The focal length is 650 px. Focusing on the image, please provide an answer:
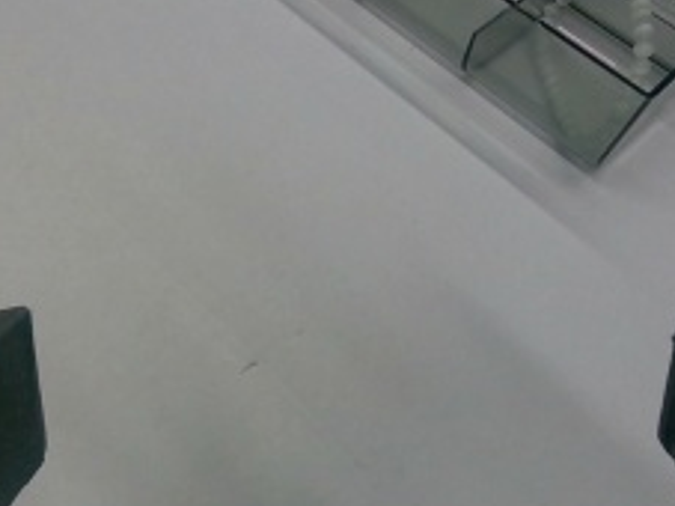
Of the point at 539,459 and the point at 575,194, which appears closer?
the point at 539,459

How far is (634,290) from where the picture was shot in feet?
0.724

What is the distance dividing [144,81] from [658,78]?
0.201m

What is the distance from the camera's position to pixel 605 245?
0.749 feet

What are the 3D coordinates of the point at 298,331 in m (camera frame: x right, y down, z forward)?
(-0.012, 0.025, 0.199)

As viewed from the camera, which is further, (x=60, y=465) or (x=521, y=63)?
(x=521, y=63)

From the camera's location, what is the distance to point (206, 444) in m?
0.178

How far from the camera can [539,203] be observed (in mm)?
234

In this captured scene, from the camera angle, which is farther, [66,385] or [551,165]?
[551,165]

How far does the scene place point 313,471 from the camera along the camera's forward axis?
0.585 feet

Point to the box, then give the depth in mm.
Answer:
(557, 34), 273 mm

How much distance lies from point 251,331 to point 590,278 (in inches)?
4.49

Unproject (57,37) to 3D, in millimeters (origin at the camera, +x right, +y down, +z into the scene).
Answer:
(-109, -84, 249)

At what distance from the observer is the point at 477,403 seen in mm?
194

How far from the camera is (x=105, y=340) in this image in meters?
0.190

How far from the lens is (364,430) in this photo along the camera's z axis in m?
0.186

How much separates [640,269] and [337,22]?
149 millimetres

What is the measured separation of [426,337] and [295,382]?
44 millimetres
